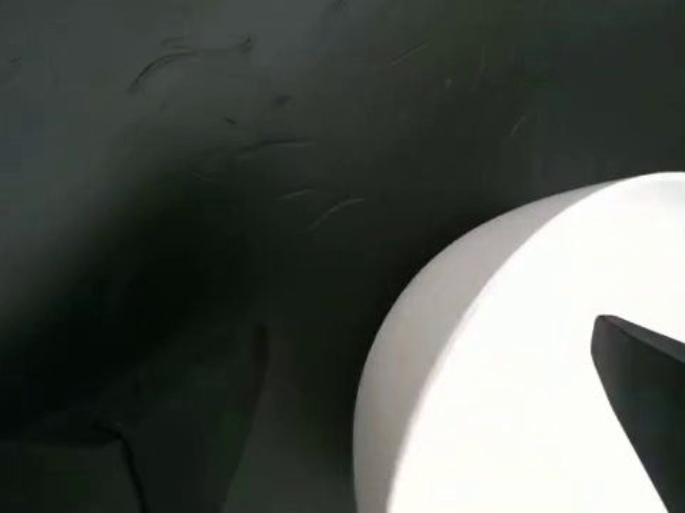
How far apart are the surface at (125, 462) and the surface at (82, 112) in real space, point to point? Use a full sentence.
distance from the surface at (125, 462) to the surface at (82, 112) is roughly 9.8 centimetres
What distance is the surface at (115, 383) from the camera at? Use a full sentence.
From the lens, the surface at (115, 383) is about 13.6 centimetres away.
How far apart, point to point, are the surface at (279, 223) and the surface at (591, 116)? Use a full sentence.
From the surface at (279, 223) to the surface at (591, 116) it is 13.5 centimetres.
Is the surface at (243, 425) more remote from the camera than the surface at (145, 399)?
yes
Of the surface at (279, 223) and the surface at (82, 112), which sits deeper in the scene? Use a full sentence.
In this photo, of the surface at (279, 223) and the surface at (82, 112), the more distant one is the surface at (279, 223).
